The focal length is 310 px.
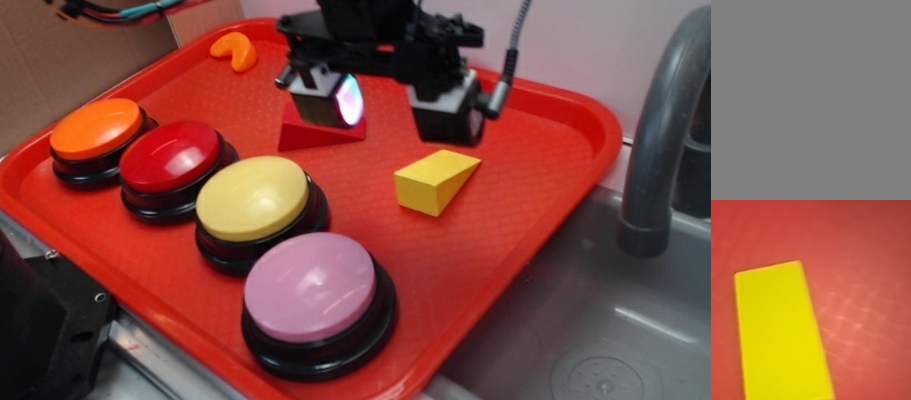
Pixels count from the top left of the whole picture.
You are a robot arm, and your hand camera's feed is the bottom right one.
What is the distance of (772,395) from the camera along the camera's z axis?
0.101 metres

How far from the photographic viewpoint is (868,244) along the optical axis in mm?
145

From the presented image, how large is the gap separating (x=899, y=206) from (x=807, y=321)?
75 mm

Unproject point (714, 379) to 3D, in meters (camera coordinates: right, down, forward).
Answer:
(-0.041, 0.033, 0.124)

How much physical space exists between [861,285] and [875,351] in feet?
0.099

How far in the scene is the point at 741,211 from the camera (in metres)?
0.146

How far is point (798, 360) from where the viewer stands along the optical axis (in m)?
0.108

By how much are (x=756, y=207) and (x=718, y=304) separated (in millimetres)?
49

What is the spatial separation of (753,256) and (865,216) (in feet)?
0.180

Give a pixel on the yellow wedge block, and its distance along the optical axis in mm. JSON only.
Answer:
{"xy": [780, 338], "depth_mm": 113}

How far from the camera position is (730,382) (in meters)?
0.124

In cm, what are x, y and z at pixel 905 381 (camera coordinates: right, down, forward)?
(4.0, 3.4, 12.7)

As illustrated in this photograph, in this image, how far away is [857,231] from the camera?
0.146 m

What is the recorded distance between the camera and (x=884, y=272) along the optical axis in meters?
0.141

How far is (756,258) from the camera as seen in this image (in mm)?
140
